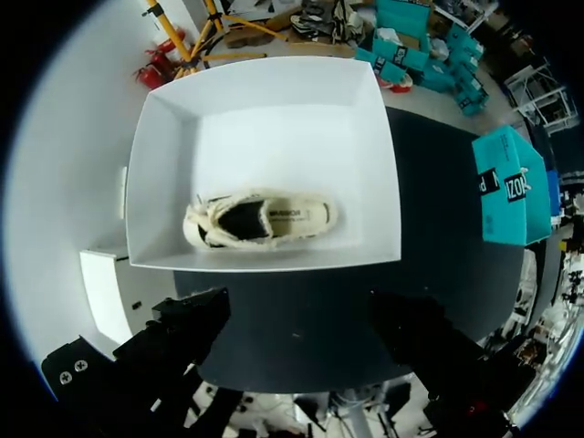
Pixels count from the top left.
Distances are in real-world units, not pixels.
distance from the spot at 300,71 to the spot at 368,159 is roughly 7.2 inches
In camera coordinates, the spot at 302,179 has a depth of 13.4 inches.
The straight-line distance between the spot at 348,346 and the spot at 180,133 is 23.1 inches.
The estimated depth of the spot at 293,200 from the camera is 12.0 inches.
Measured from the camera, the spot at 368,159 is 11.2 inches away.
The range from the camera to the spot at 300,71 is 9.4 inches.
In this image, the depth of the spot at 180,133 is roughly 13.0 inches.
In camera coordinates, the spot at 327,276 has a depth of 13.6 inches.
